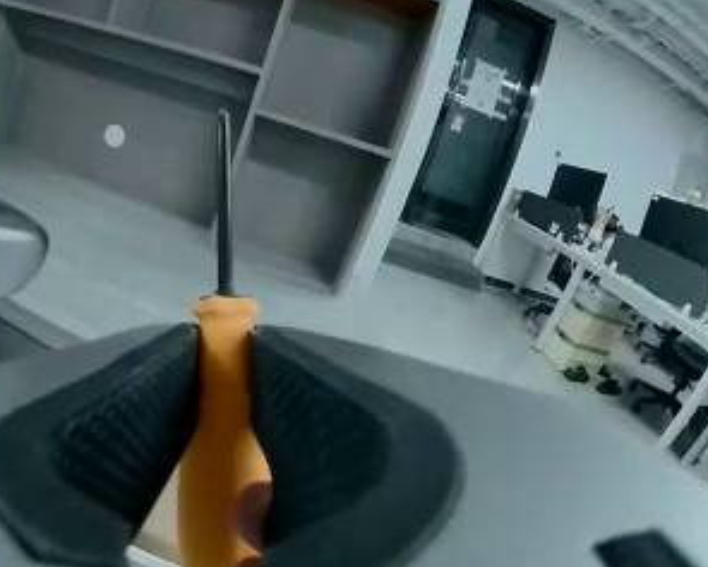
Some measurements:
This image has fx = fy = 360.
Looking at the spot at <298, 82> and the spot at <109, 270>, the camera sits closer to the spot at <109, 270>.
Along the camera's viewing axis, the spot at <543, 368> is 103.8 inches out.
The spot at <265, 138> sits 26.5 inches from the camera.
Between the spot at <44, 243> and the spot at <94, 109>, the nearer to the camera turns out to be the spot at <44, 243>.
